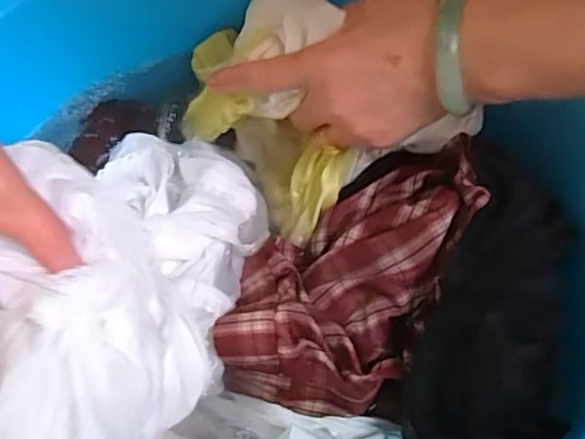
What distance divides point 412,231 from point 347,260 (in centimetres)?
4.5

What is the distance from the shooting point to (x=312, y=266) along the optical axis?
38.0 centimetres

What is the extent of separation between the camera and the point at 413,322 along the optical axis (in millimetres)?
353

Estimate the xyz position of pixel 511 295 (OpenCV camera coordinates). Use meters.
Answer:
(0.125, 0.044, 0.320)

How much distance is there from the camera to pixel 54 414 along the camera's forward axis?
23.9cm

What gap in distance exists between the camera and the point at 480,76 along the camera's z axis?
11.39 inches

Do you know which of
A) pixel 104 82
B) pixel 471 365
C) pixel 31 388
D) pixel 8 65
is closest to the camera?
pixel 31 388

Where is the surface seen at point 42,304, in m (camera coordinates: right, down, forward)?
(-0.116, 0.040, 0.255)

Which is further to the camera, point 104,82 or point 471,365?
point 104,82

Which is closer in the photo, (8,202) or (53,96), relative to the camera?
(8,202)

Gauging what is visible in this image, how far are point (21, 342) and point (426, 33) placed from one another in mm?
251

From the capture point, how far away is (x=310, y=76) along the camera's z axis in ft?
1.07

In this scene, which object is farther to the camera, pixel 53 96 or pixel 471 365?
pixel 53 96

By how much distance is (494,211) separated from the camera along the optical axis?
0.33 m

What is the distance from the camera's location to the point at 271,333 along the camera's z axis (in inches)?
13.84

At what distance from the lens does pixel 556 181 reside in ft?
1.14

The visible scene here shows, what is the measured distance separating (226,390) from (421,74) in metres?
0.23

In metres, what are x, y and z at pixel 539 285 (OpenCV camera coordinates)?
(0.143, 0.039, 0.328)

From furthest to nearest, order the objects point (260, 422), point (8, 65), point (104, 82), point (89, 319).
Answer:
point (104, 82)
point (8, 65)
point (260, 422)
point (89, 319)

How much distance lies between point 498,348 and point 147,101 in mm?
313

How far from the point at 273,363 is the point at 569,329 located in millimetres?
179

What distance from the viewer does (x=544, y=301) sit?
326 mm

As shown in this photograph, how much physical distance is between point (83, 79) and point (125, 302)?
9.22 inches
